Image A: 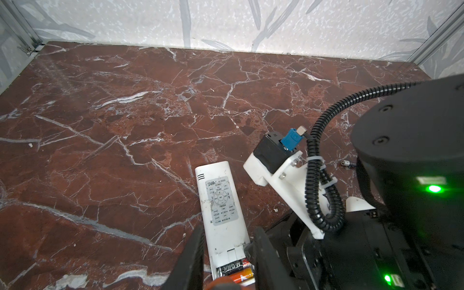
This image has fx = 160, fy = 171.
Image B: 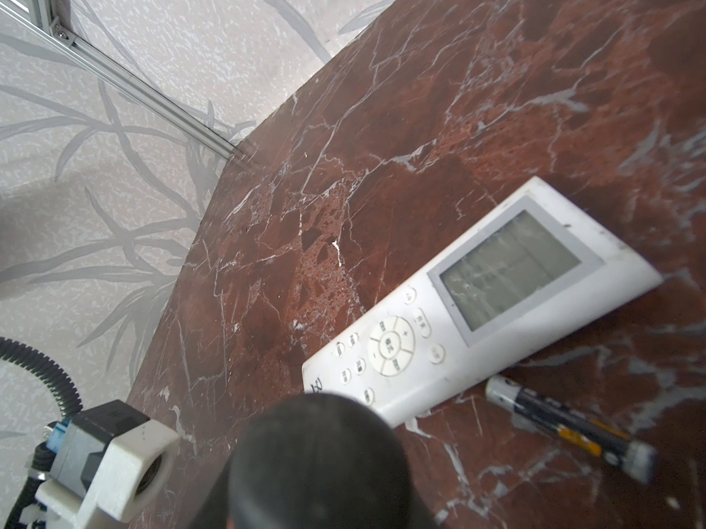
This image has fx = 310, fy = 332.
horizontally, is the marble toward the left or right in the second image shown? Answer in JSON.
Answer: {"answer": "right"}
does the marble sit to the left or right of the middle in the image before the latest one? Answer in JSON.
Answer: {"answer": "left"}
